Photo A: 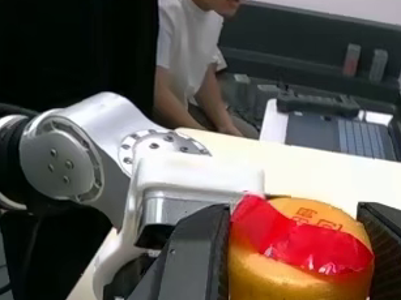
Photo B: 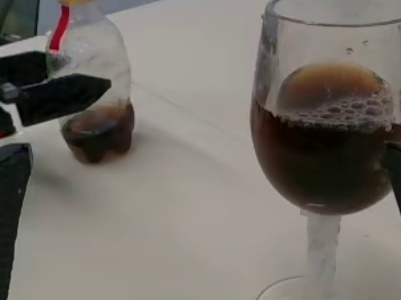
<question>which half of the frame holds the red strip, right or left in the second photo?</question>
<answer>Left</answer>
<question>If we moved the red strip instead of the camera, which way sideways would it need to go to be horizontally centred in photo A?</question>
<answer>Left</answer>
